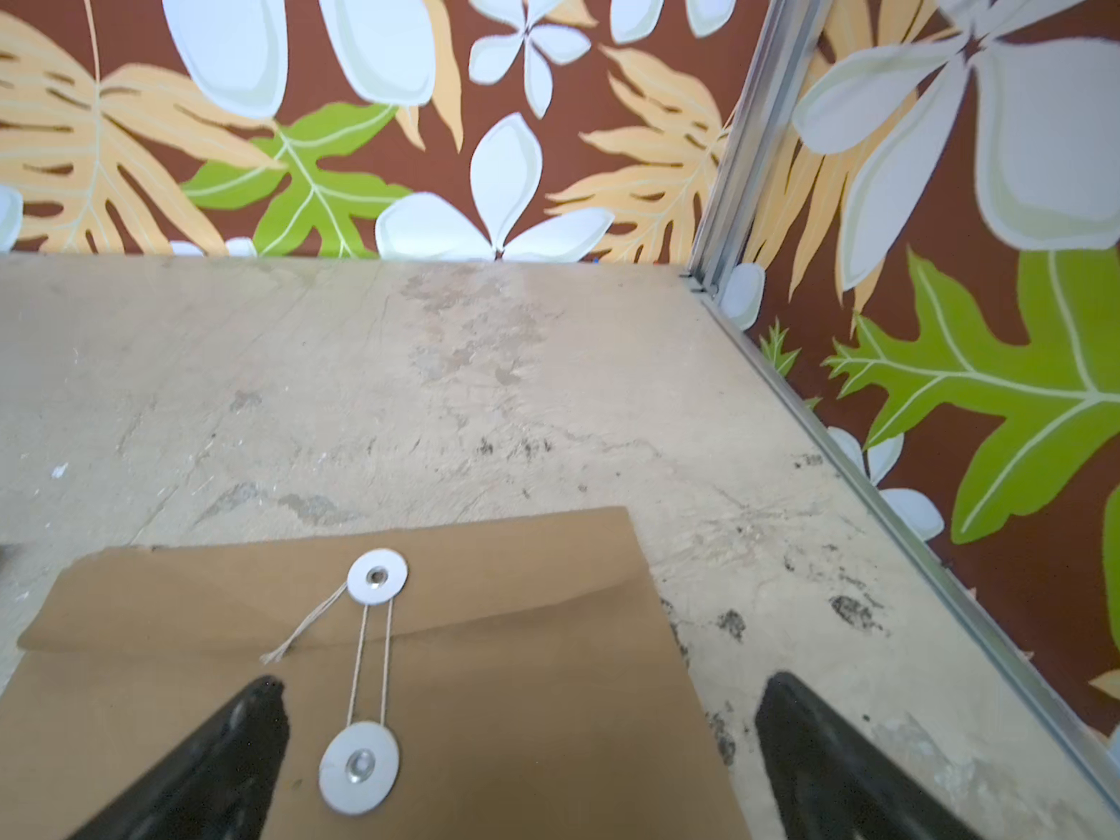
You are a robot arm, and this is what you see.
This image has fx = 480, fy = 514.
gripper opening for the round button located at (357, 773):
2.5 cm
depth of the round button located at (357, 773):
15.6 cm
